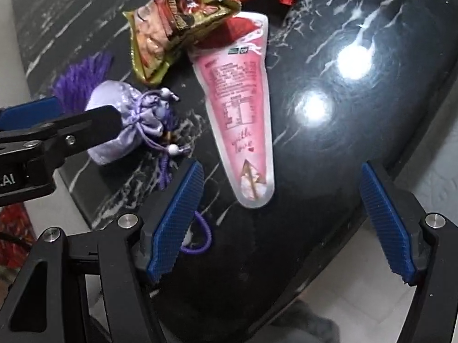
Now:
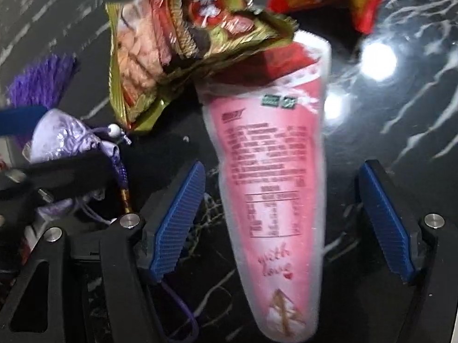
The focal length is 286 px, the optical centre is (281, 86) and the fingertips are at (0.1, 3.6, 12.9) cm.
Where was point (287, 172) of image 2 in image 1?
[245, 86]
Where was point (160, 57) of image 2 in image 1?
[165, 32]
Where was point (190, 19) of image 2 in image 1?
[181, 10]
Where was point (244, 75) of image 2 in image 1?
[217, 41]
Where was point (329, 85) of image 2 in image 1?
[269, 40]
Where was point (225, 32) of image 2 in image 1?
[202, 14]
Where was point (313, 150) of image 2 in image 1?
[260, 74]
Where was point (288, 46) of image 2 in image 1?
[241, 19]
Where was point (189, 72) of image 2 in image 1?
[183, 39]
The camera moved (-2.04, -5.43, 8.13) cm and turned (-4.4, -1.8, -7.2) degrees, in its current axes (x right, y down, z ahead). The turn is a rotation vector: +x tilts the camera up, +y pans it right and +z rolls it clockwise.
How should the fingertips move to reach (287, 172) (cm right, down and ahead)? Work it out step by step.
In image 1: (245, 86)
Lens distortion: small
With the camera's turn undone = (245, 86) rotated by (4.4, 1.8, 7.2) degrees = (256, 60)
Parallax in y = 60 - 172 = -112 px
Pixels from centre = 60 - 86 = -26 px
Depth = (focal length × move down - pixels from centre × move ahead) / parallax = (286 × (-5.43) - (-26) × 8.13) / (-112) = (-1552.98 - (-211.38)) / (-112) = -1341.6 / (-112) = 12.0 cm
Right of the camera = (x - centre x) × depth / focal length = (287 - 281) × 12.0 / 286 = 0.3 cm
Down from the camera = (y - centre y) × depth / focal length = (172 - 86) × 12.0 / 286 = 3.6 cm
From the fingertips = (right, down, depth) - fingertips = (0.3, 3.6, 12.0) - (0.1, 3.6, 12.9) = (0.2, 0.0, -0.9) cm
Between the fingers? yes
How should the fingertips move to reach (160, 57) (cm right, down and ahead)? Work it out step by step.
In image 1: (165, 32)
Lens distortion: too large to triangulate
Depth ≈ 12.1 cm
Right of the camera ≈ -5.5 cm
Down from the camera ≈ -1.3 cm
From the fingertips = (right, down, depth) - fingertips = (-5.5, -1.3, 12.1) - (0.1, 3.6, 12.9) = (-5.6, -4.9, -0.8) cm
Between the fingers? no
